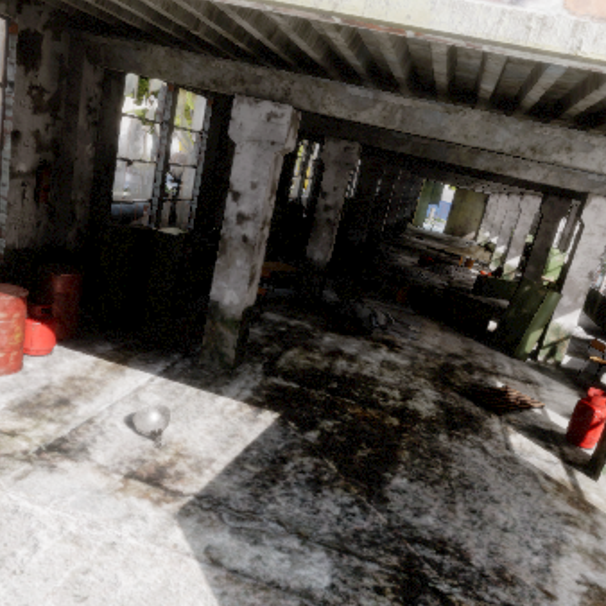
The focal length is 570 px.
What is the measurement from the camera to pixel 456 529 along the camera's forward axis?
5.89 metres

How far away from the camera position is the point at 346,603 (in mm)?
4525

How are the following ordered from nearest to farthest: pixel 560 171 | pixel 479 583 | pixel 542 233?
pixel 479 583
pixel 560 171
pixel 542 233

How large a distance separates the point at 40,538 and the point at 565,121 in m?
7.68

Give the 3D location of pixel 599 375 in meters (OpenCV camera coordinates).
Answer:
(7.09, 1.77, 13.52)

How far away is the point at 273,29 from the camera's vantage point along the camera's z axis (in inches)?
269

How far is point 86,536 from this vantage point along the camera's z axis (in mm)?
4659

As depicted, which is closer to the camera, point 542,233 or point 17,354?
point 17,354

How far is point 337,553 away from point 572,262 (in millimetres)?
10173

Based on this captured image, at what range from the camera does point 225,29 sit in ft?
22.6

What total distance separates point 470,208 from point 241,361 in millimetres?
42398

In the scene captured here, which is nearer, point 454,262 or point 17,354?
point 17,354

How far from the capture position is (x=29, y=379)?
23.6ft

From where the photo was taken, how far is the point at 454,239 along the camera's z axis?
148 feet

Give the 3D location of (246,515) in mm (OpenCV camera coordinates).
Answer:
(-537, 2051, 5387)

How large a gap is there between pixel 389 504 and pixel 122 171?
124 ft

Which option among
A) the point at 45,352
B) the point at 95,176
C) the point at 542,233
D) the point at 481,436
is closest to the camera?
the point at 45,352

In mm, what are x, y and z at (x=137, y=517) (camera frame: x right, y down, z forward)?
(-1479, 1929, 5033)

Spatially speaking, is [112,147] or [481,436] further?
[112,147]

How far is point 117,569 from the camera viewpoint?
4.38 metres

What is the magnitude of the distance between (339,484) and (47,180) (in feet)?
19.6

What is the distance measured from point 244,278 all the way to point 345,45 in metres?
3.52

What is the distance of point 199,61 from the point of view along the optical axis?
808 cm
